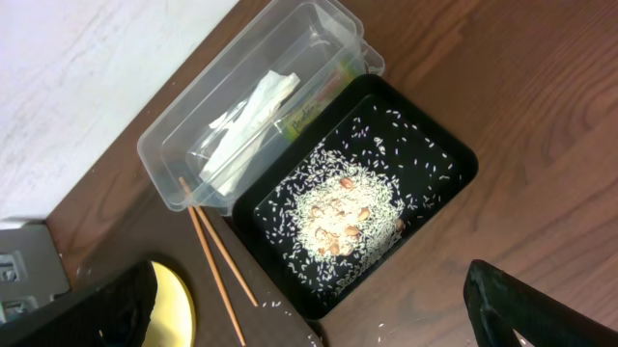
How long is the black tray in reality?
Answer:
approx. 0.288 metres
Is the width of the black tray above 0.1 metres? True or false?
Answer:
true
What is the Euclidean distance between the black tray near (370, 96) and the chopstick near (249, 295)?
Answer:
approx. 0.320 metres
